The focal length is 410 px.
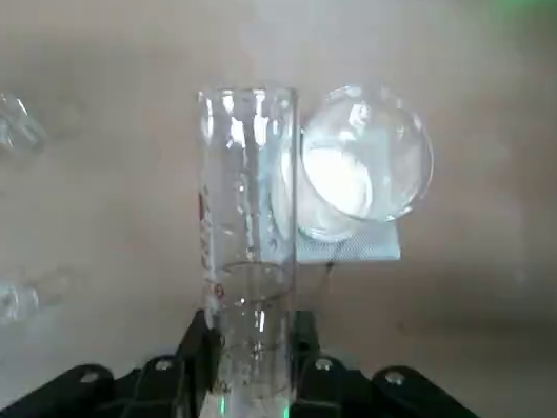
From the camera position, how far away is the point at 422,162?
279mm

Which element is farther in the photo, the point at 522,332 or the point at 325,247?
the point at 522,332

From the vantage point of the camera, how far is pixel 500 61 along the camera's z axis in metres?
0.600

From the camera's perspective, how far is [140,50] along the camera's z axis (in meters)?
0.525

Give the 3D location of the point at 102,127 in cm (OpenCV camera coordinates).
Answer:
(-21.6, -10.0, 49.7)

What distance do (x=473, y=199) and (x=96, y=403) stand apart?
545mm

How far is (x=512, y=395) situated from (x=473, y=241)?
0.190 meters

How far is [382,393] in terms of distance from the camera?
10.0 cm

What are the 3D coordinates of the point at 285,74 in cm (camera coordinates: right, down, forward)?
(1.0, -18.2, 54.7)

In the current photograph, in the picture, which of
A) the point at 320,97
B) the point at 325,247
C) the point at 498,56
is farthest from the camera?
the point at 498,56

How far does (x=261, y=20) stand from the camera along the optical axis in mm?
559

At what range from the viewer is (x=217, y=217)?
0.116m

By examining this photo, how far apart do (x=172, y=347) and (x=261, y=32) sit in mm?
421

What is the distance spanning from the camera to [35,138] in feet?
1.584

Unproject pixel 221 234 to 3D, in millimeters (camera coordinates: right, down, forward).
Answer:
(-16, 7, 117)

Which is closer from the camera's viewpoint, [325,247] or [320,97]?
[325,247]

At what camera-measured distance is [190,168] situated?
0.502 m

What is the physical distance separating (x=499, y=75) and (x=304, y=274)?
41.6 centimetres

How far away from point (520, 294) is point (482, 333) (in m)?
0.076

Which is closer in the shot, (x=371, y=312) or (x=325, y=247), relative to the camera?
(x=325, y=247)

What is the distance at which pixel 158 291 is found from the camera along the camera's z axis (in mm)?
468

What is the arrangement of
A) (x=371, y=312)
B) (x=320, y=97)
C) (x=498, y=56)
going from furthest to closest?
1. (x=498, y=56)
2. (x=320, y=97)
3. (x=371, y=312)

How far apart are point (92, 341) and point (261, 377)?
391 millimetres
